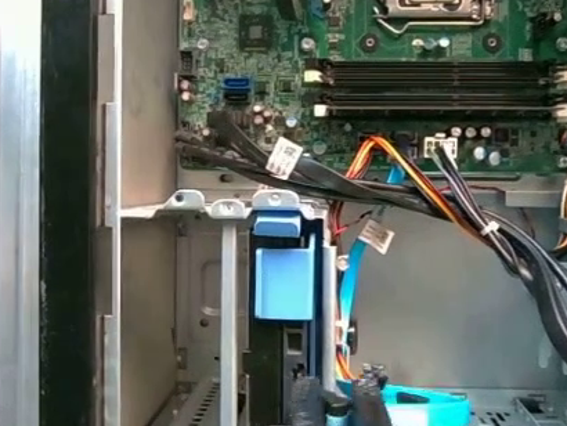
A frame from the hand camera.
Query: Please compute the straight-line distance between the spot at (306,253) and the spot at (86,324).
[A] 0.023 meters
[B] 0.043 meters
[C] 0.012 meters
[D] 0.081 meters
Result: [D]
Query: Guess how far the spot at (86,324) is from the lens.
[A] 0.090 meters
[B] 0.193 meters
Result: [B]
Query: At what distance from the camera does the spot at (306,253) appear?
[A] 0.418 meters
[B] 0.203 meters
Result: [B]
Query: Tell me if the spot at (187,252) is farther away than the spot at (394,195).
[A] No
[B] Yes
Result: [B]
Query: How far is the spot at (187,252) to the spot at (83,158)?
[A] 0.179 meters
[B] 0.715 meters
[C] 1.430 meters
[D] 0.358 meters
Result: [A]
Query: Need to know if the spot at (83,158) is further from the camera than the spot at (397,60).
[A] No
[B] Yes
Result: [A]
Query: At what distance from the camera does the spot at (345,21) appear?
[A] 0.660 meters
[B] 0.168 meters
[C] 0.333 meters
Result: [C]
